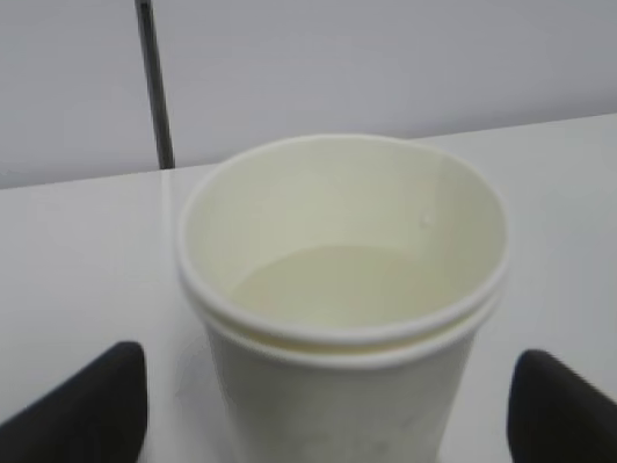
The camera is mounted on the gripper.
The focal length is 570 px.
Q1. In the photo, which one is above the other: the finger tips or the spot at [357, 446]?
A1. In the photo, the finger tips are above the spot at [357, 446].

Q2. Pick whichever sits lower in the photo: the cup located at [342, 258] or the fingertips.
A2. The fingertips are lower in the photo.

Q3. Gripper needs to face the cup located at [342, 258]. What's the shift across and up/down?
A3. Before approaching the cup located at [342, 258], the arm must first move 0.3 cm to the right and 0.4 cm up.

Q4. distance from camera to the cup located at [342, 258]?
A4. From the viewpoint of this photo, the cup located at [342, 258] is 16.4 cm away.

